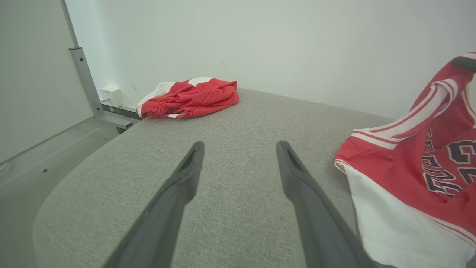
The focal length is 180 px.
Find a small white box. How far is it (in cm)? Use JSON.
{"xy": [111, 91], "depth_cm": 83.1}
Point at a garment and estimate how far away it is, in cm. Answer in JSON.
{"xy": [194, 98], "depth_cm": 33.8}
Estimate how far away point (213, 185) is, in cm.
22.7
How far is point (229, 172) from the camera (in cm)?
24.3
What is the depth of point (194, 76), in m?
0.721
